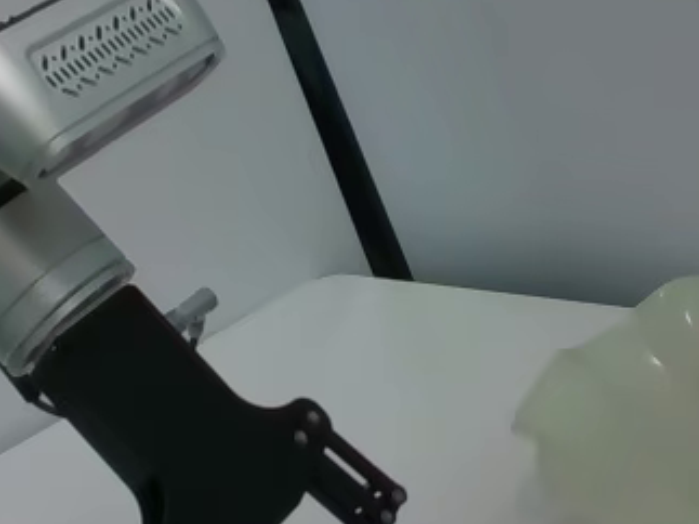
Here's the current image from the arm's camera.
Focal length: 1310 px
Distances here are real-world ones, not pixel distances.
The segment joining the point at x=661, y=393 and the point at x=232, y=159 has a length of 18.5 in.
The point at x=661, y=393 sits 21.9 in from the camera.
Measured from the camera, the closer of the point at x=27, y=464 and the point at x=628, y=159 is the point at x=628, y=159.
The point at x=410, y=109 appears at a camera distance of 35.3 in.
